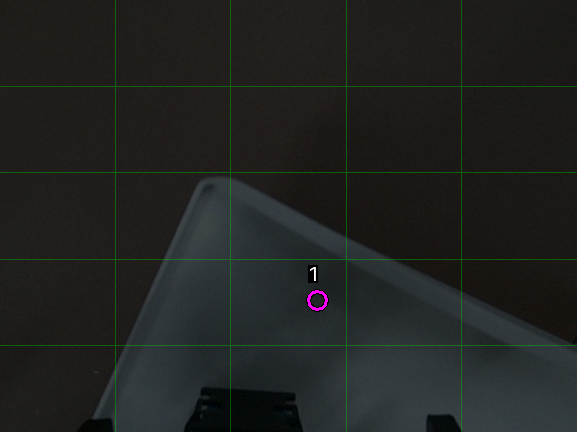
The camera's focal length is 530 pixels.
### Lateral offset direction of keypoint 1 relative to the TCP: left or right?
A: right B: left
A

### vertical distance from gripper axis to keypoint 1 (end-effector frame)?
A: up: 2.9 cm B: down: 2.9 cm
A

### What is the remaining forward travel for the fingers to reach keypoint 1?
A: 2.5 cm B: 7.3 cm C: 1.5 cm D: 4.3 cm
D

